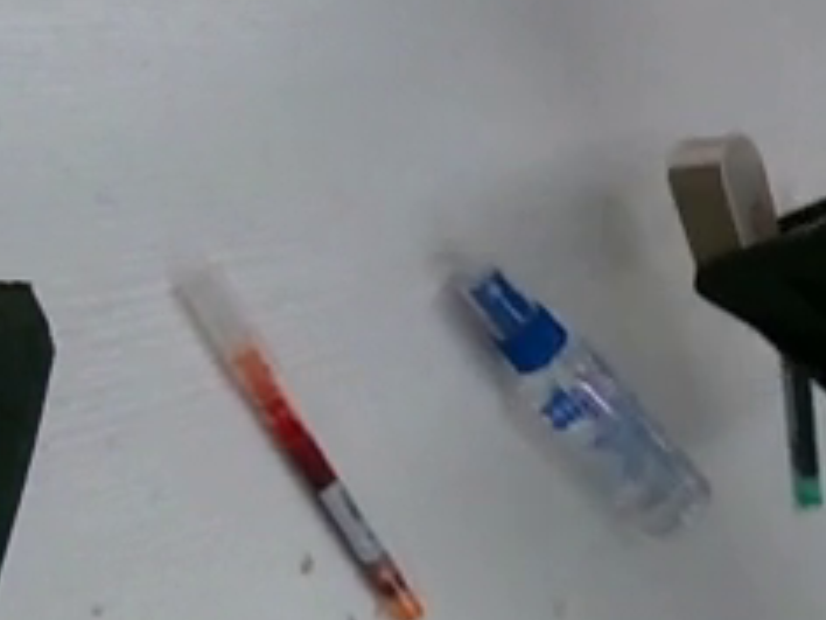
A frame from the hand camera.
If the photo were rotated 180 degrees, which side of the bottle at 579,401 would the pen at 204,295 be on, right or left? right
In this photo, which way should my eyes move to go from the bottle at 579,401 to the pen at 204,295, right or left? left
